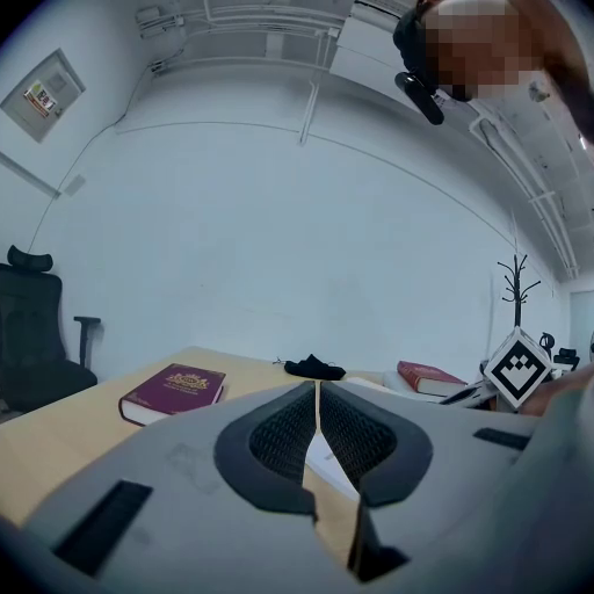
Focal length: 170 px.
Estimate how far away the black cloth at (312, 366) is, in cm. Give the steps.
Actual size ≈ 25.6 cm
Endpoints: (286, 362), (344, 372)
Size in the image = √((344 − 286)² + (372 − 362)²) = 59 px
Depth = focal length × actual size / size in the image = 170 × 25.6 / 59 = 73.8 cm
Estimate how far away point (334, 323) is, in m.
0.843
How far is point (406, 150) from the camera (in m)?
1.059
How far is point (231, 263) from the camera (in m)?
0.765
